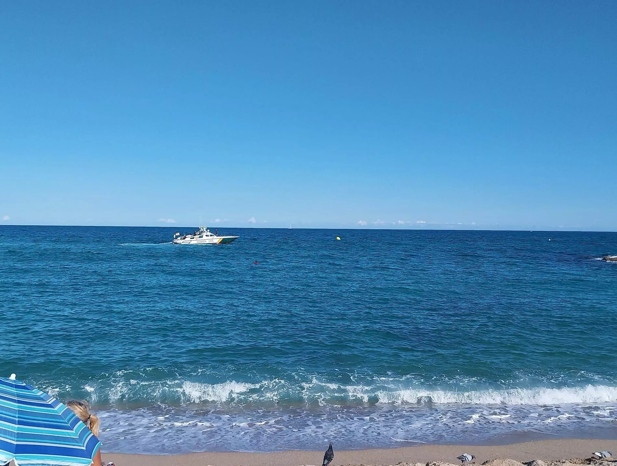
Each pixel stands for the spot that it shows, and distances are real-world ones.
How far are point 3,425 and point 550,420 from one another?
1438 centimetres

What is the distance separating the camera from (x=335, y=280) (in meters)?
39.0

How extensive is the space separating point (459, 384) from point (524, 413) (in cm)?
242

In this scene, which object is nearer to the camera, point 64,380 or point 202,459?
point 202,459

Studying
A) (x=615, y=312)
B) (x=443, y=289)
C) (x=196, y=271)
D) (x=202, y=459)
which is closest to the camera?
(x=202, y=459)

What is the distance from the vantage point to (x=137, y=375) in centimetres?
1560

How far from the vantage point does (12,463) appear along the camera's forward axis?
8672mm

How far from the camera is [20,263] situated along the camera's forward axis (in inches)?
1834

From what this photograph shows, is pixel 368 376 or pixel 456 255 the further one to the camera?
pixel 456 255

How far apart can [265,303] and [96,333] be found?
11042mm

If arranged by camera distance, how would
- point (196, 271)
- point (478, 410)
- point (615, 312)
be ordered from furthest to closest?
point (196, 271)
point (615, 312)
point (478, 410)

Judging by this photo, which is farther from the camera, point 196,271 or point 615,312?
point 196,271

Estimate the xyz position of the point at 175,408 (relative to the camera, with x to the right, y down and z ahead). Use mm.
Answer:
(-4476, 5899, 13336)

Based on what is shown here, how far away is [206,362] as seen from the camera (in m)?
17.1

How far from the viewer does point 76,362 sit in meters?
16.7

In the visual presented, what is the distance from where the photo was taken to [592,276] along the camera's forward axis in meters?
41.4

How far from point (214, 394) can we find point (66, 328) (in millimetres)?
11824

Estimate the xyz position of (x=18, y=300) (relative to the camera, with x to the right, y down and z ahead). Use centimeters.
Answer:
(-1987, 460, 2720)

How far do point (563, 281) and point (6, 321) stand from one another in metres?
44.5

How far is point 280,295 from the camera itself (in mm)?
31203

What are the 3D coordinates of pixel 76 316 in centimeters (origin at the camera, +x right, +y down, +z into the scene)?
(-1373, 495, 2356)

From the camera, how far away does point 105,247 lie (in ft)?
243

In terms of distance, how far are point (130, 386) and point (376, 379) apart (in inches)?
363
